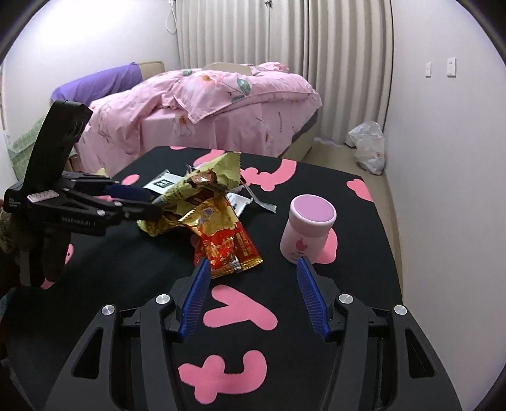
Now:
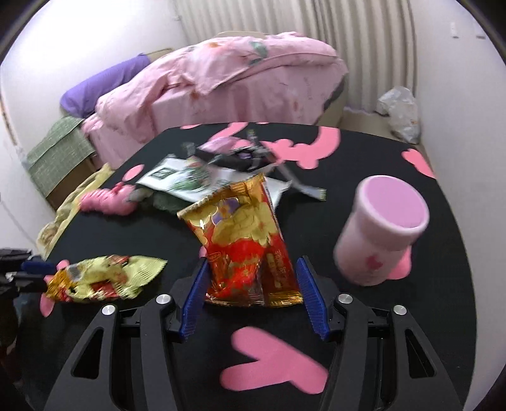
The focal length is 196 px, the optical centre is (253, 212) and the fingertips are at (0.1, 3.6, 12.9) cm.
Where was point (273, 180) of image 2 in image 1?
[240, 197]
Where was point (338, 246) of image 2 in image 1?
[282, 239]
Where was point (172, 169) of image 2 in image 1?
[170, 181]
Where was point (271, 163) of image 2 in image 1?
[241, 185]
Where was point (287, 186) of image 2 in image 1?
[250, 201]
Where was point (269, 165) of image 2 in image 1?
[240, 186]
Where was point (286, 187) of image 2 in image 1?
[249, 201]
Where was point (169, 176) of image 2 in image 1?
[168, 186]
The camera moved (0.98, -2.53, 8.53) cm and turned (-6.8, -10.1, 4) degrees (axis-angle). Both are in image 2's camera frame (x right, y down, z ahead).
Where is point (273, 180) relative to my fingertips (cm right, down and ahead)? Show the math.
Match in image 1: (240, 197)
Lens distortion: small
Corrected for the turn = (240, 197) rotated by (6.8, 10.1, -4) degrees = (273, 173)
Shift in y = 173 − 180 = -7 px, too small to triangulate
Estimated depth ≈ 17.5 cm
Right of the camera = (x − centre x) × depth / focal length = (273 − 253) × 17.5 / 196 = 1.8 cm
Down from the camera = (y − centre y) × depth / focal length = (180 − 212) × 17.5 / 196 = -2.9 cm
From the fingertips = (right, down, depth) − fingertips = (1.8, -2.9, 17.5) − (0.1, 3.6, 12.9) = (1.7, -6.5, 4.6) cm
Between the fingers? no
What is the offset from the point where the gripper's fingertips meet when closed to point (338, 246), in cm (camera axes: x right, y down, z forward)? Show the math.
Match in image 1: (282, 239)
Lens distortion: too large to triangulate
Estimated depth ≈ 14.3 cm
Right of the camera ≈ 6.7 cm
Down from the camera ≈ 2.7 cm
From the fingertips = (right, down, depth) − fingertips = (6.7, 2.7, 14.3) − (0.1, 3.6, 12.9) = (6.6, -0.9, 1.4) cm
Between the fingers? no
